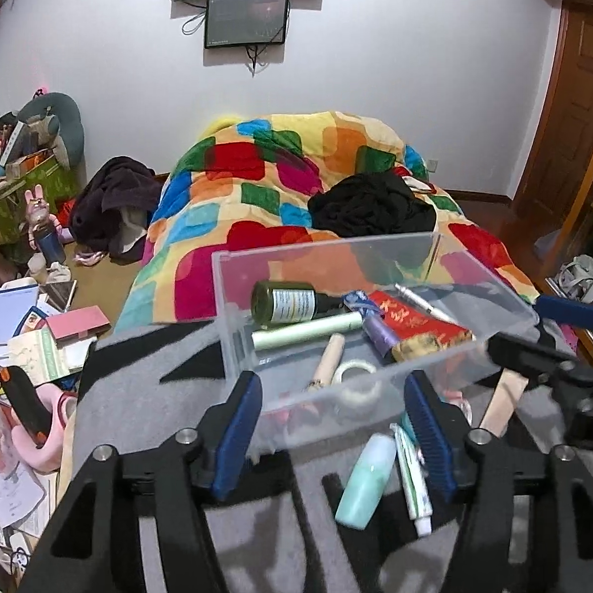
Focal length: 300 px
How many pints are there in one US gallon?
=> Eight pints
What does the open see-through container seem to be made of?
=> It seems to be made of clear plastic.
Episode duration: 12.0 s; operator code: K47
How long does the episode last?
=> The episode lasts 12.0 s.
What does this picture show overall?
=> It shows a cluttered bedroom where black and blue gripper jaws are in front of a clear bin of assorted items, with a colourful patchwork-patterned cover behind it.
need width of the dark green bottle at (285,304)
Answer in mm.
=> 35 millimeters.
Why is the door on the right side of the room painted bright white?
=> The door isn't white; it is brown.
